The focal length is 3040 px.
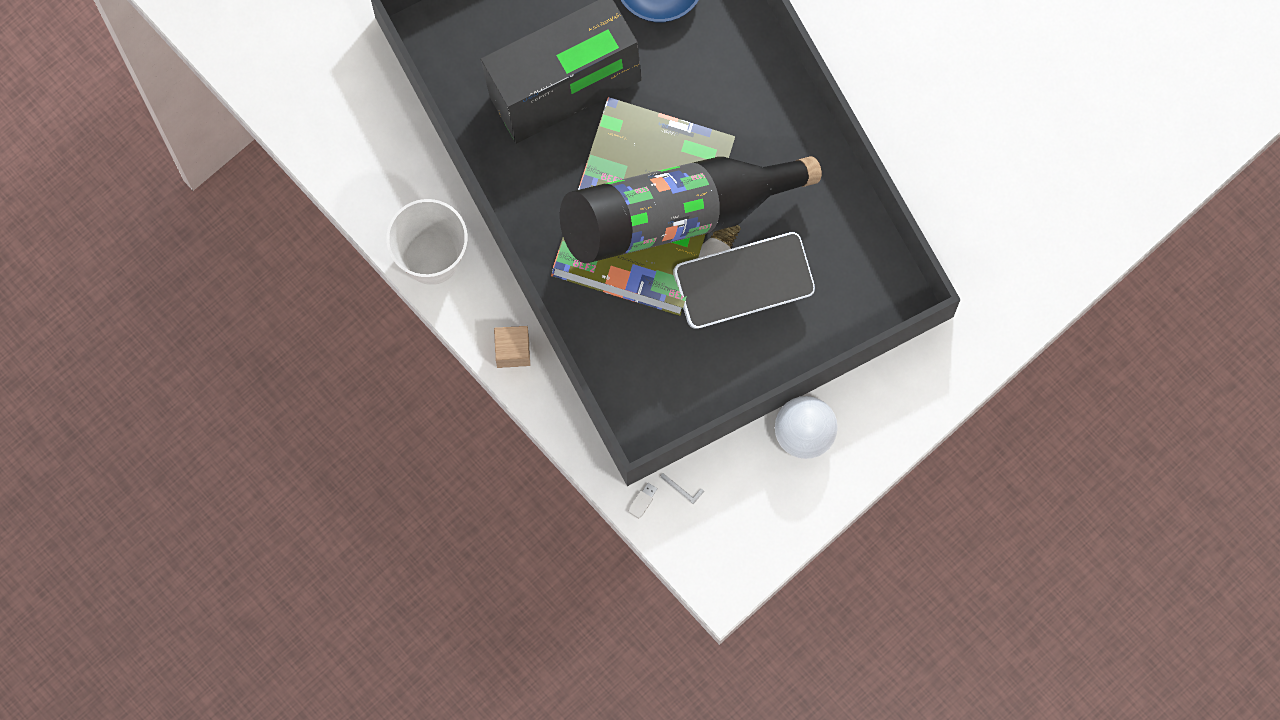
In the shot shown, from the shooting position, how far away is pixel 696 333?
10.781 ft

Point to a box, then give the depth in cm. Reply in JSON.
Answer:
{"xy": [562, 69], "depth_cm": 324.7}

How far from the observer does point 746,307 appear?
3235 millimetres

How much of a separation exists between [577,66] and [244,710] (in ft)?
4.13

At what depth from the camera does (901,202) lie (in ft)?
10.65

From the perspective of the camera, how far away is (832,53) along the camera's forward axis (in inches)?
132.46

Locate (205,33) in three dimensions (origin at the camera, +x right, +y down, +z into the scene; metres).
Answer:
(-0.482, -0.362, 3.370)

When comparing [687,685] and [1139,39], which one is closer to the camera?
[1139,39]

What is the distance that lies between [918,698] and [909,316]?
0.97 meters

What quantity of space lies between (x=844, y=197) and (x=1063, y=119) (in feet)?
0.85

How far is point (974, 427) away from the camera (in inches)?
165.50

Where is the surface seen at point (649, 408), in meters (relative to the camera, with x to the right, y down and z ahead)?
(0.010, 0.052, 3.266)

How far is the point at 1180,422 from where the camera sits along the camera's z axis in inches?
165.56

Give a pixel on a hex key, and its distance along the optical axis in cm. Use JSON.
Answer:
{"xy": [681, 490], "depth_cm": 324.3}

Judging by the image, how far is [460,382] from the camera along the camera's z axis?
4.22 meters

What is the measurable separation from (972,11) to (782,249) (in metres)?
0.37

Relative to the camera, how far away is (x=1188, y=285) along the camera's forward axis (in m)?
4.25

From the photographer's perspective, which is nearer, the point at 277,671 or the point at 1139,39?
the point at 1139,39

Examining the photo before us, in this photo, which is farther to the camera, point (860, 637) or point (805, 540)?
point (860, 637)
